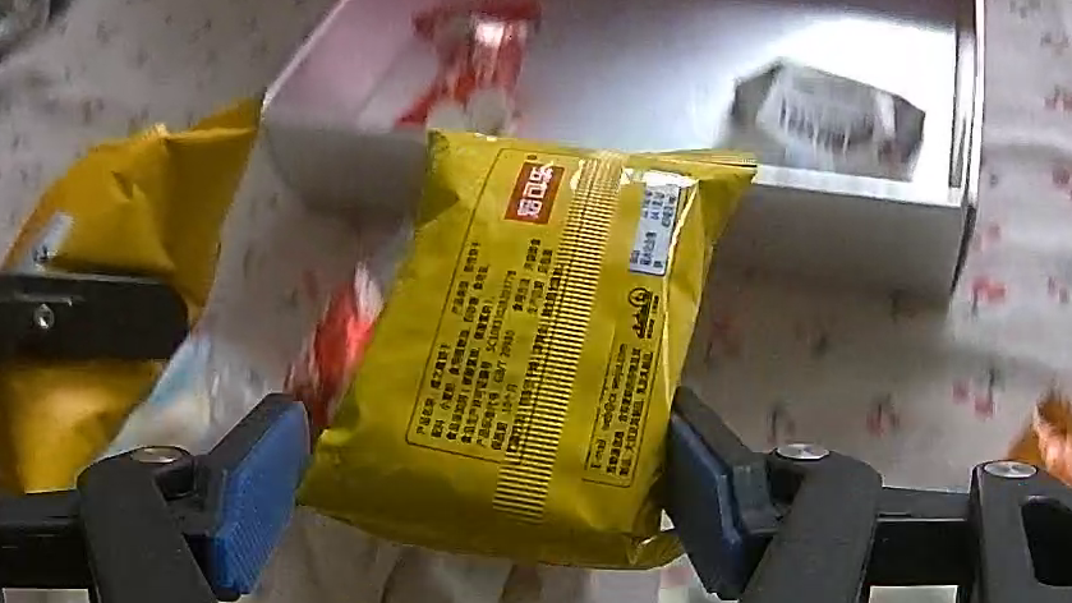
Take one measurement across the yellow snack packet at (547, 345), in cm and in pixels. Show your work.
Physical span ≈ 4.4 cm
Edges: (381, 310), (681, 373)
Span in the image = sqrt((681 - 381)^2 + (373 - 310)^2) = 307 px
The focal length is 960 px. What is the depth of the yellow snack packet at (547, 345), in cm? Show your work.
Depth = focal length * physical span / span in the image = 960 * 4.4 / 307 = 13.8 cm
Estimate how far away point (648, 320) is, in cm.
13.3
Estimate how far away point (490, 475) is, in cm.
12.4
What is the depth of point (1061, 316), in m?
0.258
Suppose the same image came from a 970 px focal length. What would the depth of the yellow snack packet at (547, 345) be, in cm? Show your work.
Depth = focal length * physical span / span in the image = 970 * 4.4 / 307 = 13.9 cm
